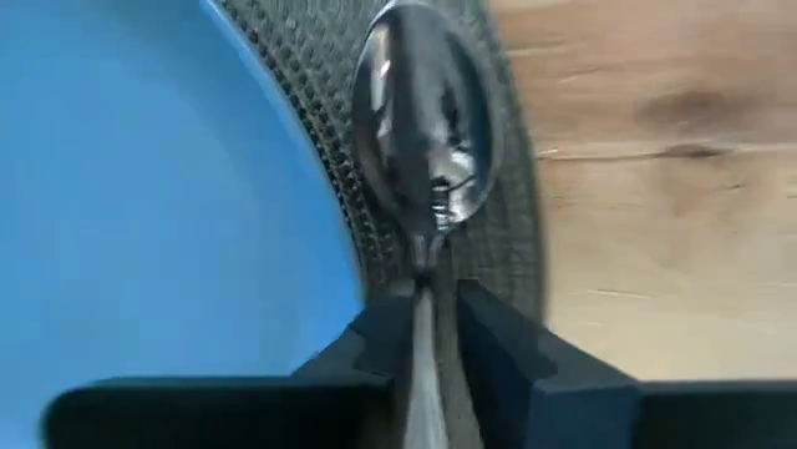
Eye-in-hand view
<question>To center the plate @ [150, 212] on the gripper's axis, what sideways and vertical motion is required?
A. left: 9.1 cm; up: 1.4 cm B. right: 9.1 cm; up: 1.4 cm</question>
<answer>A. left: 9.1 cm; up: 1.4 cm</answer>
<question>how far ahead along the gripper direction is the plate @ [150, 212]
A. 2.7 cm B. 5.9 cm</question>
<answer>A. 2.7 cm</answer>
<question>In the eye-in-hand camera, how far vertically is the spoon @ [424, 119] from the gripper's approach line?
A. up: 4.7 cm B. down: 4.7 cm</question>
<answer>A. up: 4.7 cm</answer>
<question>How far should the hand move laterally to line up with the spoon @ [424, 119], in centimeters?</question>
<answer>left: 0.5 cm</answer>
<question>i need the depth for the spoon @ [424, 119]
A. 18.3 cm B. 39.5 cm C. 85.2 cm D. 8.5 cm</question>
<answer>D. 8.5 cm</answer>
